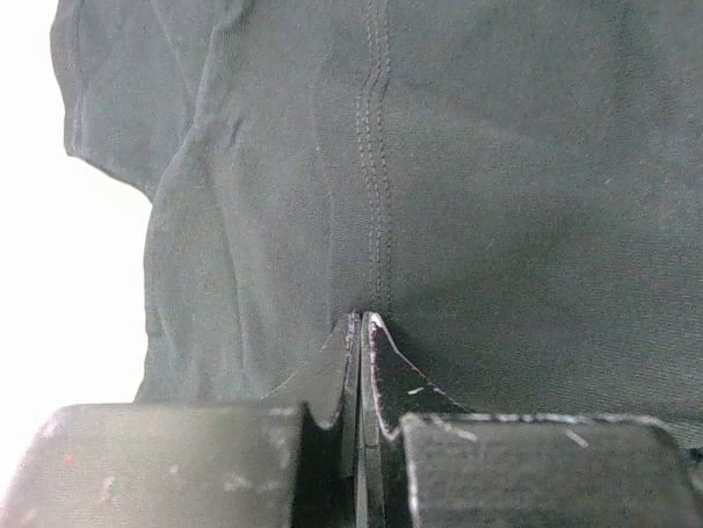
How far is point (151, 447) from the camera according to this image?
3.3cm

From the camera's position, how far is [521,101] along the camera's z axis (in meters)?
0.118

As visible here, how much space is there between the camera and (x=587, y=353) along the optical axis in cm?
11.3

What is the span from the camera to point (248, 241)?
0.543 ft

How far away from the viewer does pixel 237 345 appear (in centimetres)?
17.6

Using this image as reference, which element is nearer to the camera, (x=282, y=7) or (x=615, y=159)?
(x=615, y=159)

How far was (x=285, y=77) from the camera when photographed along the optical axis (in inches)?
6.18

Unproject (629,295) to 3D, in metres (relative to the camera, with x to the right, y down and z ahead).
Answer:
(0.067, 0.008, 0.108)

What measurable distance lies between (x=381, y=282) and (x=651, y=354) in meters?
0.072

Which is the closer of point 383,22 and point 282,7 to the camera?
point 383,22

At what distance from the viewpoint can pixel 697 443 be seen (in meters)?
0.100

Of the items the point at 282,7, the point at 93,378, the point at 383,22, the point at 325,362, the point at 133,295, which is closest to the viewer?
the point at 325,362

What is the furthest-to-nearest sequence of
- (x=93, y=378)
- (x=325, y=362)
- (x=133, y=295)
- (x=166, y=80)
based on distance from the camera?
(x=93, y=378), (x=133, y=295), (x=166, y=80), (x=325, y=362)

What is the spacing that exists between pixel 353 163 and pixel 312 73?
3.7 centimetres

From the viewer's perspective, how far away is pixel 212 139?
0.175m

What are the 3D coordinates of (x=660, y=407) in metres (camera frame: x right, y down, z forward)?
(0.073, 0.034, 0.104)

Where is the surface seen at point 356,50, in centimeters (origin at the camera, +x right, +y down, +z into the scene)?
(0.2, -6.6, 14.1)

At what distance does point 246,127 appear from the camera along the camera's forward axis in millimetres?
166

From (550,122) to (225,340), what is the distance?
0.449 ft

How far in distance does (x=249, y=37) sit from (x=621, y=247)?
5.54 inches

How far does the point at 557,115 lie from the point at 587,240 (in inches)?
1.29

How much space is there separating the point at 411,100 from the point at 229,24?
0.083 meters

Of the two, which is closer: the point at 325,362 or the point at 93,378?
the point at 325,362
